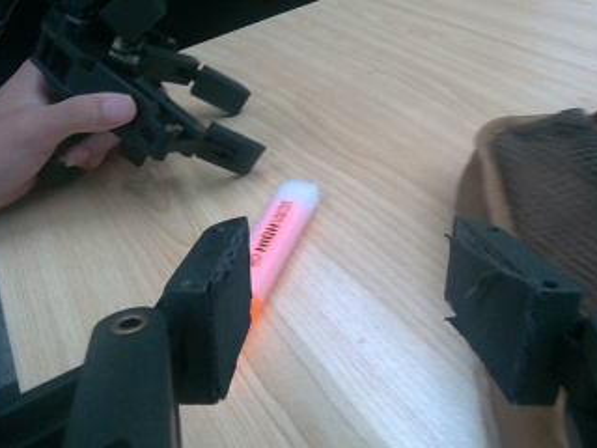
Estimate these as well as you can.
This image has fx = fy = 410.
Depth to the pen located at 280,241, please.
Its depth is about 21.3 cm.
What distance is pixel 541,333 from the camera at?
Pixel 541,333 sits about 6.9 cm away.
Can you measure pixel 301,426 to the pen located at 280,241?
About 8.9 cm apart.
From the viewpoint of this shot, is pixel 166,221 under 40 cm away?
yes
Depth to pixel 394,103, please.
Somewhere near 31.4 cm.
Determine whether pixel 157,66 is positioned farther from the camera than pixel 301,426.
yes
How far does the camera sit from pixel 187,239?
23.9 cm or so.
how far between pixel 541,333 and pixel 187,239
Around 20.1 cm, point to point.
